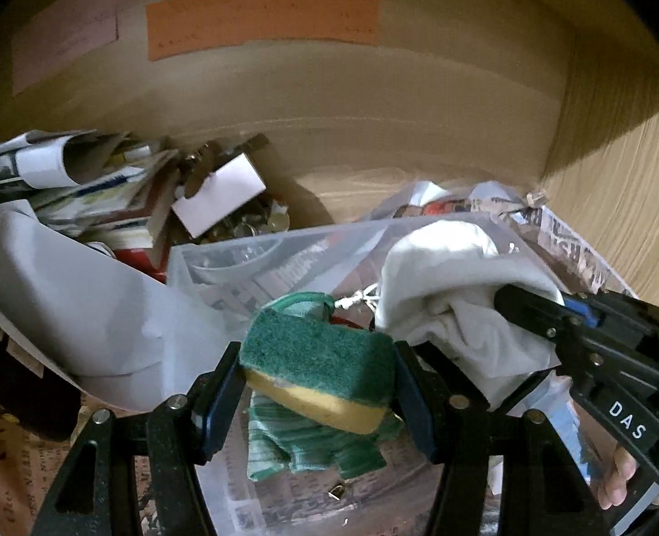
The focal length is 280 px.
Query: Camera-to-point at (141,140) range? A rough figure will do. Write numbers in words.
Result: Two hundred two millimetres.
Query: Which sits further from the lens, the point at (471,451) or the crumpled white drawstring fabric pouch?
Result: The crumpled white drawstring fabric pouch.
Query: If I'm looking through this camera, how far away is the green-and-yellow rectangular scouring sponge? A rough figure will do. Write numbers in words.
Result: Ninety-nine millimetres.
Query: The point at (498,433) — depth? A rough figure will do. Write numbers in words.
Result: Sixty-three millimetres.
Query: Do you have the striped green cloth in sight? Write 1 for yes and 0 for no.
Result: 1
